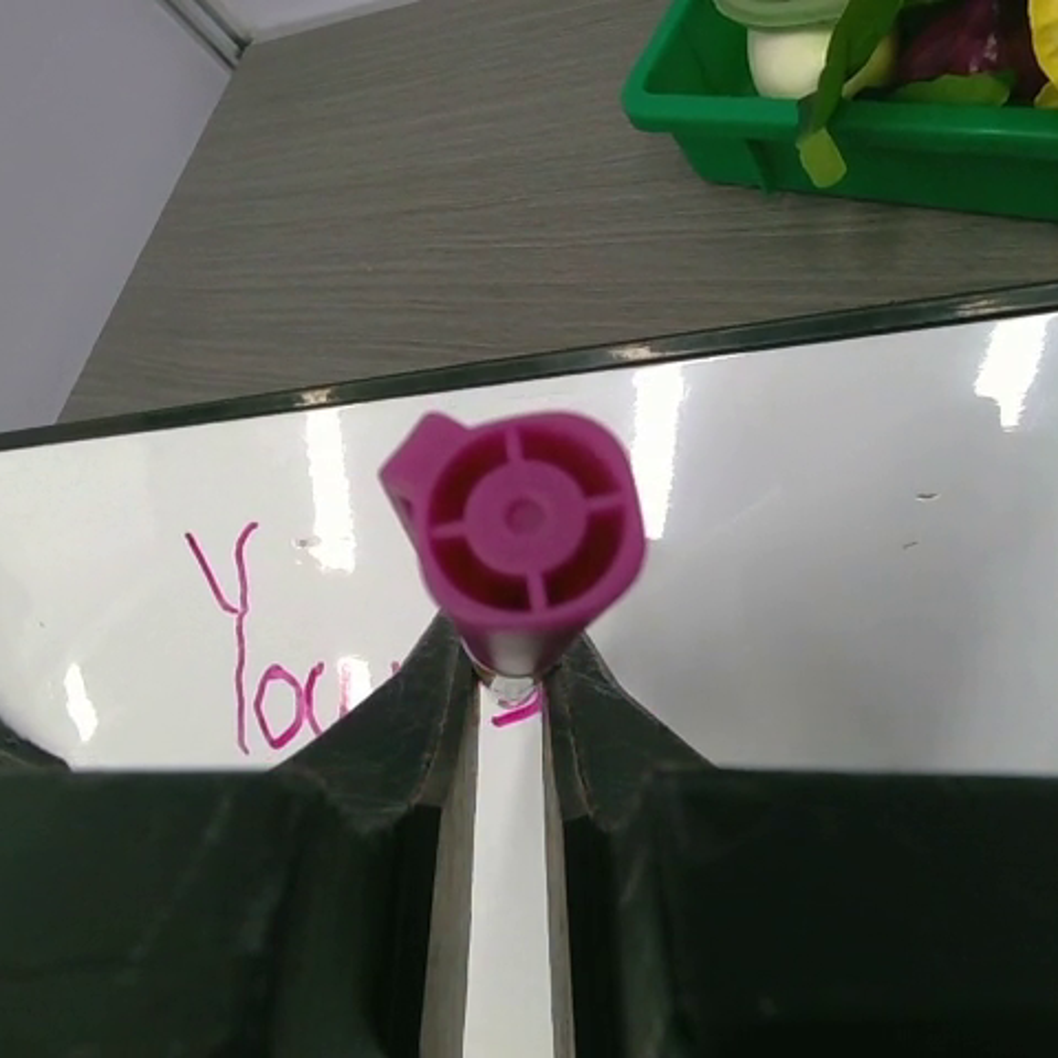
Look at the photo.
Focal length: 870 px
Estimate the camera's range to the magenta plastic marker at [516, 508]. 61 millimeters
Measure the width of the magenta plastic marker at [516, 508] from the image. 16 millimeters
